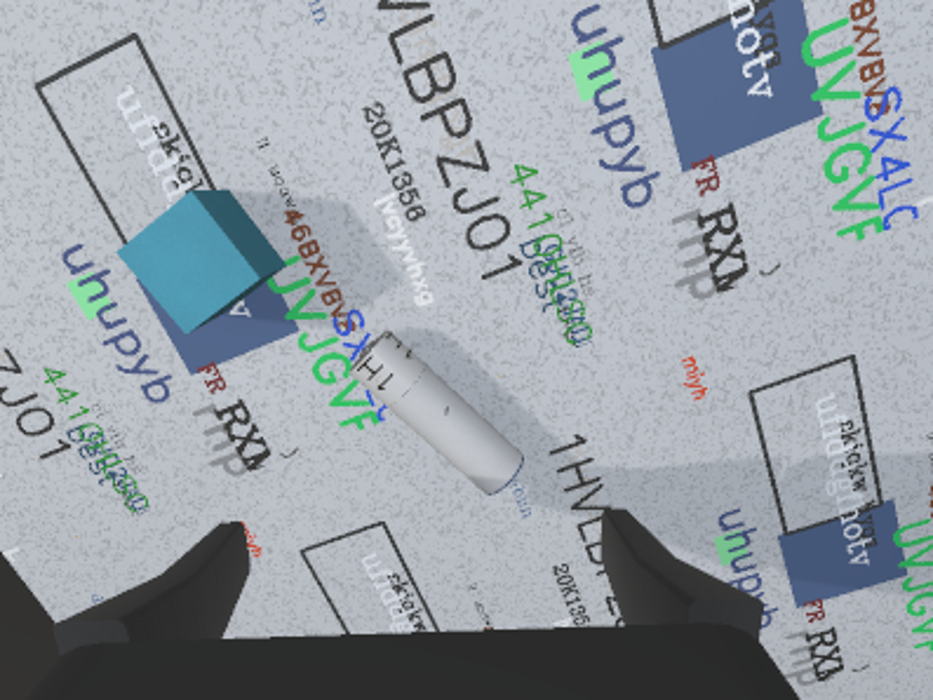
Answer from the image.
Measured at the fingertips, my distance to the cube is 10.9 centimetres.
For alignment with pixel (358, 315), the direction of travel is left.
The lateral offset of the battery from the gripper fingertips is 0.4 centimetres to the right.
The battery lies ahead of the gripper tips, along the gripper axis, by 4.7 centimetres.
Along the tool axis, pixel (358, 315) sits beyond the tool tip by 6.8 centimetres.
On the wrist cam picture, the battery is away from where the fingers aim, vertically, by 2.1 centimetres up.
